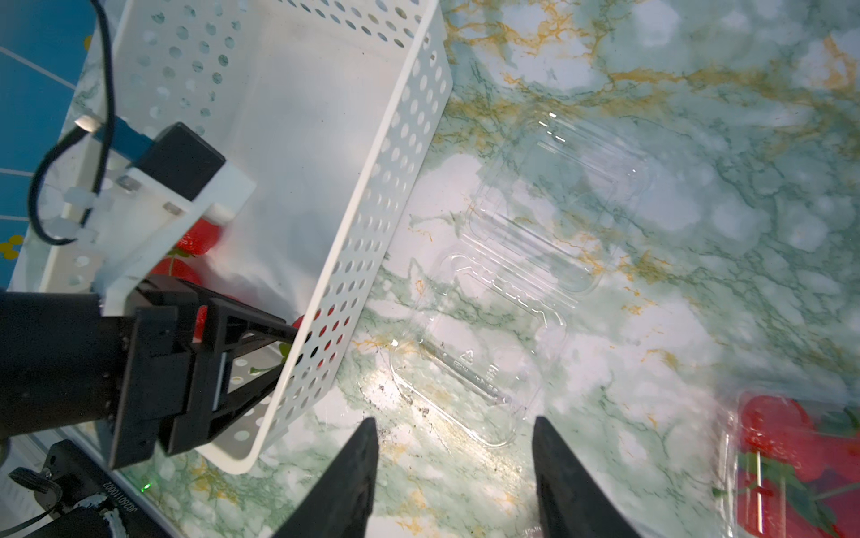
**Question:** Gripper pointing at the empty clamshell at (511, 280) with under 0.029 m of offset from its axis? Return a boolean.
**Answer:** False

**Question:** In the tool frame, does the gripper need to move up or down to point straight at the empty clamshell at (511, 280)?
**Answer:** Down

